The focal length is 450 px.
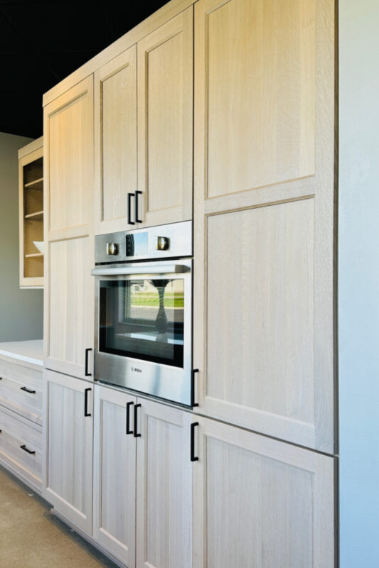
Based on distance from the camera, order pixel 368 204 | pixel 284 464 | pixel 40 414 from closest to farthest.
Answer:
pixel 368 204, pixel 284 464, pixel 40 414

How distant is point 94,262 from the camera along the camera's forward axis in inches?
82.1

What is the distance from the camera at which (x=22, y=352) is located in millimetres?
2943

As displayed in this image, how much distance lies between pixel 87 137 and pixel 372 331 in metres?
1.61

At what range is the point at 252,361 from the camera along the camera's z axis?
136cm

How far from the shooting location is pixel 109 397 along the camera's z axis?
1.98 m

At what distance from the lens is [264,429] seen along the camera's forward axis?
1328 millimetres

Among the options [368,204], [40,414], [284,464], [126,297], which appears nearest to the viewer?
[368,204]

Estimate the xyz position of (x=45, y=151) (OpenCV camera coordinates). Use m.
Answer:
(-0.78, -0.71, 2.45)

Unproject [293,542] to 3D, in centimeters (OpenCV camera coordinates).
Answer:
(28, 71, 124)

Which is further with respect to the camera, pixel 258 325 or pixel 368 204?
pixel 258 325

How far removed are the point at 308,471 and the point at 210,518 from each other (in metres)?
0.46

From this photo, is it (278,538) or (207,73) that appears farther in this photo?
(207,73)

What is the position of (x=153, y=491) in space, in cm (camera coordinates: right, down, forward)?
(-14, 79, 173)

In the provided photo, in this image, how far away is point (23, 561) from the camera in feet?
6.98

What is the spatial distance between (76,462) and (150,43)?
188 cm

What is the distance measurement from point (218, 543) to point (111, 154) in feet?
5.07

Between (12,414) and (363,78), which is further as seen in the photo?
(12,414)

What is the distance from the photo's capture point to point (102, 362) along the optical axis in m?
2.03

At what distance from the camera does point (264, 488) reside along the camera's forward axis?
1329mm

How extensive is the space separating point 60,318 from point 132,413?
733 millimetres

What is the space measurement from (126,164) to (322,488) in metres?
1.38

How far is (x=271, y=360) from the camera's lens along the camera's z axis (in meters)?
1.31
